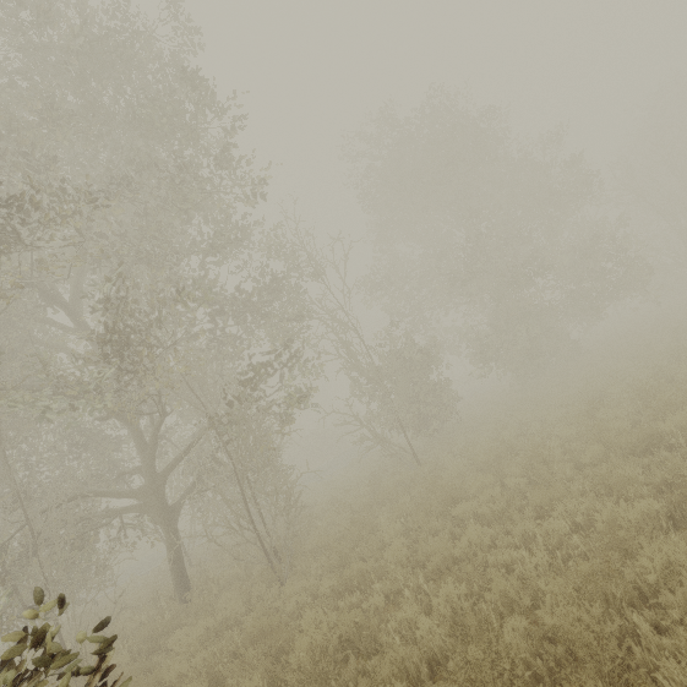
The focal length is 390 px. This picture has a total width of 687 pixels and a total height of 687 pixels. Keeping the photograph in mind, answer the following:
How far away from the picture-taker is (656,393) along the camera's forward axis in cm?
967

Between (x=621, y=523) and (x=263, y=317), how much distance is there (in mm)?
10899

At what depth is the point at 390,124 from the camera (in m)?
24.0

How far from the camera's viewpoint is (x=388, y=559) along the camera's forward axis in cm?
749

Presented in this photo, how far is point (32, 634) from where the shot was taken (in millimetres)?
2474

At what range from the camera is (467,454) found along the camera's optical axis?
12276 mm

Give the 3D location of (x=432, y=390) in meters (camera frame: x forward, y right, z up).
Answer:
(17.84, 4.06, -2.10)

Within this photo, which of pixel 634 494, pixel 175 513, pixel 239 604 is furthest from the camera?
pixel 175 513

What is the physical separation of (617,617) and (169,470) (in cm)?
1151

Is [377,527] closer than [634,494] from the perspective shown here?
No

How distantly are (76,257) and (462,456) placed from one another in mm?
11911

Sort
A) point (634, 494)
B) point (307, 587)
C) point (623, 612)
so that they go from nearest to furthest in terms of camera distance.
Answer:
point (623, 612) < point (634, 494) < point (307, 587)

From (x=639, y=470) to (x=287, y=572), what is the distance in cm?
797

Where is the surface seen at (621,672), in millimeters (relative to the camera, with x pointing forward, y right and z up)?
(3389, 2362, -2795)

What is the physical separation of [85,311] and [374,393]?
46.8 feet

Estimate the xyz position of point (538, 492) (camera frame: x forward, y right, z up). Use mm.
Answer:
(7312, 3603, -2757)

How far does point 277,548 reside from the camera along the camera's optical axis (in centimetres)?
1138

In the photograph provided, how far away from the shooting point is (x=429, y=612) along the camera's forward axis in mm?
5720

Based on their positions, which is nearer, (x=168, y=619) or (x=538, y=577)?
(x=538, y=577)

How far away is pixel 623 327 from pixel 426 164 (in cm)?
1702

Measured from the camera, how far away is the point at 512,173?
2511 cm

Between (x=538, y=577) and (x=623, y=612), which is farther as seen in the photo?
(x=538, y=577)

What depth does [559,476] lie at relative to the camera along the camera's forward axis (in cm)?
780
